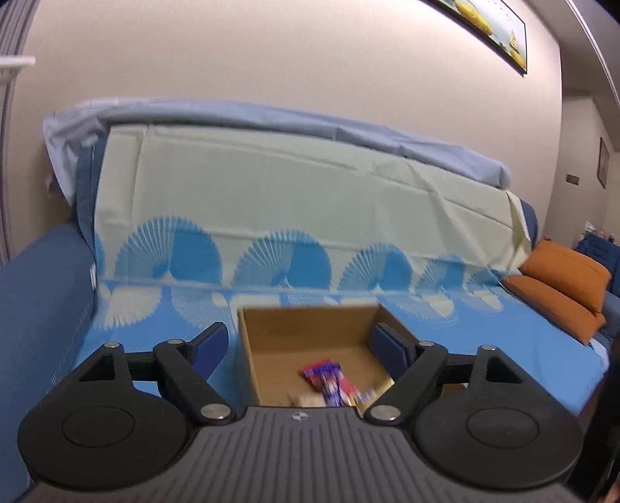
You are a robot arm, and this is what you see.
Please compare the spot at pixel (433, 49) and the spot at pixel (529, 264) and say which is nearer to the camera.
the spot at pixel (433, 49)

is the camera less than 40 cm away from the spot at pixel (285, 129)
no

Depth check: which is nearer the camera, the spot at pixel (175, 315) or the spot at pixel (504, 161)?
the spot at pixel (175, 315)

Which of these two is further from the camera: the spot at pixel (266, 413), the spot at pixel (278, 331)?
the spot at pixel (278, 331)

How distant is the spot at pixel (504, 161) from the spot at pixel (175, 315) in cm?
150.9 cm

